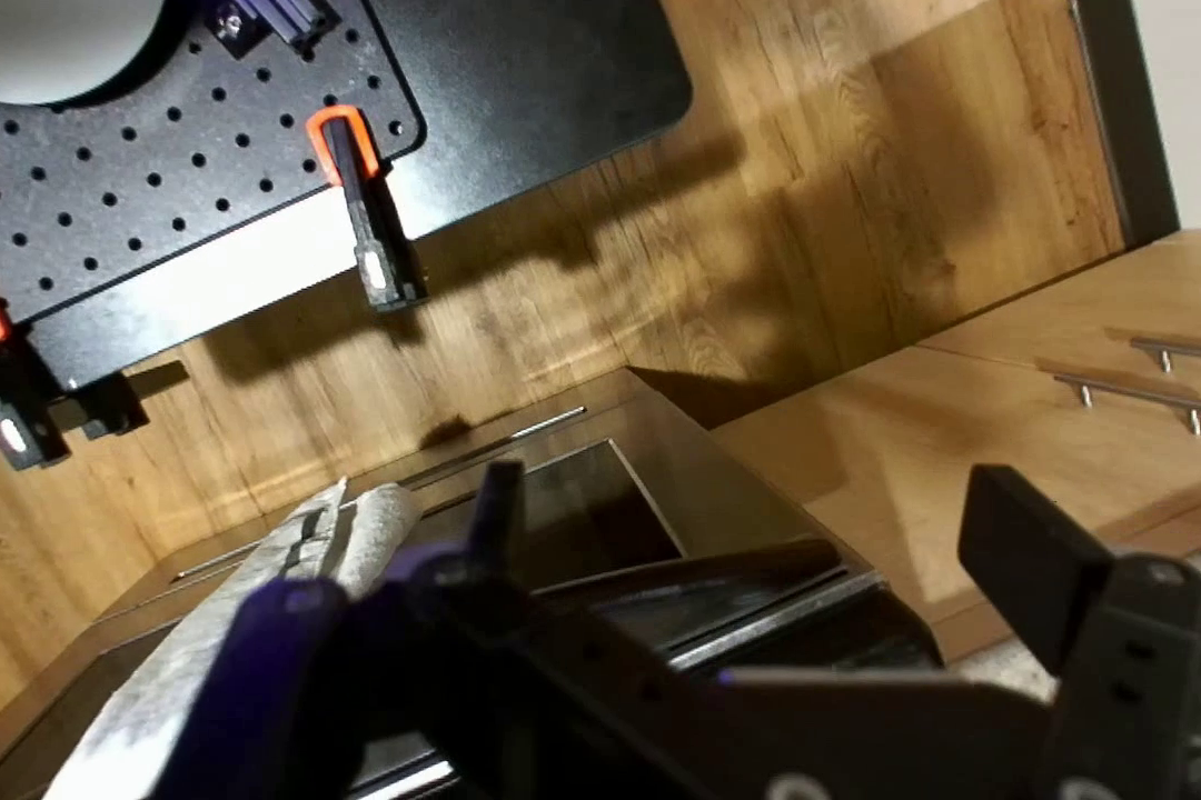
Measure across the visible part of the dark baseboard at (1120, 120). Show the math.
Real size ≈ 10.3 cm
Endpoints: (1099, 125), (1155, 113)
Size in the image = sqrt((1155 - 1099)^2 + (125 - 113)^2) = 57 px
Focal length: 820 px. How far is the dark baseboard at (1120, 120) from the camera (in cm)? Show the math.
Depth = focal length * real size / size in the image = 820 * 10.3 / 57 = 148.2 cm
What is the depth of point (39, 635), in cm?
130.0
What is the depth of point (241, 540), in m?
1.202
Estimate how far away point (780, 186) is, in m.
1.364
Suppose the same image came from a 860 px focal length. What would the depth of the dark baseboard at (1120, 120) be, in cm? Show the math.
Depth = focal length * real size / size in the image = 860 * 10.3 / 57 = 155.4 cm
